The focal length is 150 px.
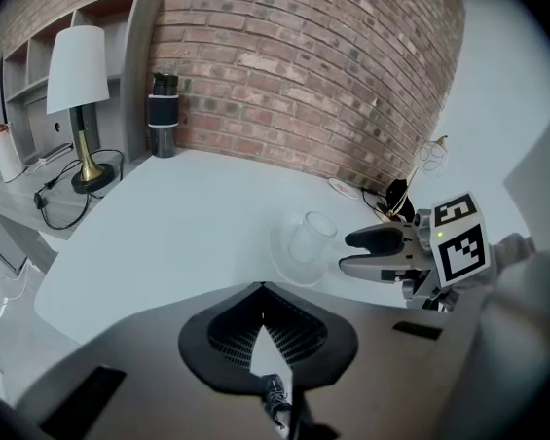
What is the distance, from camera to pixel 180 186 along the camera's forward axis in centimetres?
30.0

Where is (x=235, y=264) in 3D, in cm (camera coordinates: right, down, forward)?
(-6.0, 6.8, 21.4)

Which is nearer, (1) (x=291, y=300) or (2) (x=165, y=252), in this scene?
(1) (x=291, y=300)

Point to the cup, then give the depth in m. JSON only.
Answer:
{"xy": [313, 238], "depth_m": 0.210}

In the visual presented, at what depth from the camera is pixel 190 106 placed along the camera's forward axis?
1.199ft

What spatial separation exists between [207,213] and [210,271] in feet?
0.403

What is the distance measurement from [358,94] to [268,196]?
1.771 feet

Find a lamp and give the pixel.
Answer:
(79, 101)

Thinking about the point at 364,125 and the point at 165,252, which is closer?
the point at 165,252

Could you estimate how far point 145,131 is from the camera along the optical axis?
36.2 centimetres

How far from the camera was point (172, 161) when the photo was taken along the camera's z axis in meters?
0.370

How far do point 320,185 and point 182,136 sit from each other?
0.566 m

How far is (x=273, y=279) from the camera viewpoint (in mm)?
216

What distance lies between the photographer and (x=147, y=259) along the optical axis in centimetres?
16.3

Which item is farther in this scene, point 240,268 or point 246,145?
point 246,145

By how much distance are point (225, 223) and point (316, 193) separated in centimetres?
35.4

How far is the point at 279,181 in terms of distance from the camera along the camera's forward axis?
0.478 metres

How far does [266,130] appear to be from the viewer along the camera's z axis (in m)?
0.479

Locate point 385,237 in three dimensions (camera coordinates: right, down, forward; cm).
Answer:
(18.3, 2.9, 21.4)

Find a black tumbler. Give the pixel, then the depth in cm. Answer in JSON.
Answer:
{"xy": [163, 114], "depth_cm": 27.9}
